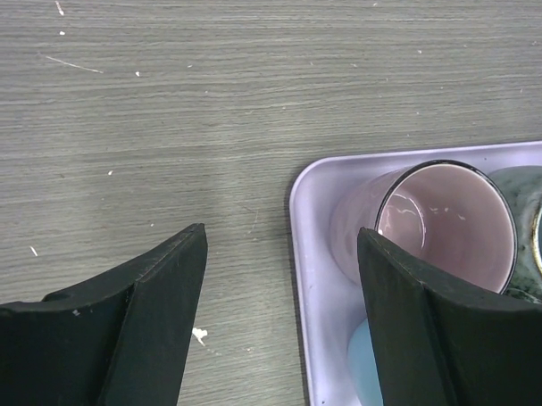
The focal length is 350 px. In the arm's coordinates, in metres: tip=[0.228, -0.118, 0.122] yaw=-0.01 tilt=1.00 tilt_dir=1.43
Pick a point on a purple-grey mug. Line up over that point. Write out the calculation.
Purple-grey mug: at (439, 209)
Going straight down, the gripper lands at: (250, 231)
Gap right in the image ~ 0.127 m
Gap up in the image ~ 0.017 m
Image right, in the arm's axes = (cos(yaw), sin(yaw)) = (cos(-0.01), sin(-0.01)) = (1.000, -0.010)
Image up, in the arm's axes = (-sin(yaw), cos(yaw)) = (0.010, 1.000)
Move = gap right * image right + gap up * image up = 0.127 * (1.000, -0.010) + 0.017 * (0.010, 1.000) = (0.127, 0.016) m
Goal = tip + move = (0.228, -0.118) + (0.127, 0.016) = (0.355, -0.102) m
Length of the move = sqrt(0.127**2 + 0.016**2) = 0.128 m
Lined up already (within 0.02 m)? 0.128 >= 0.02, so no
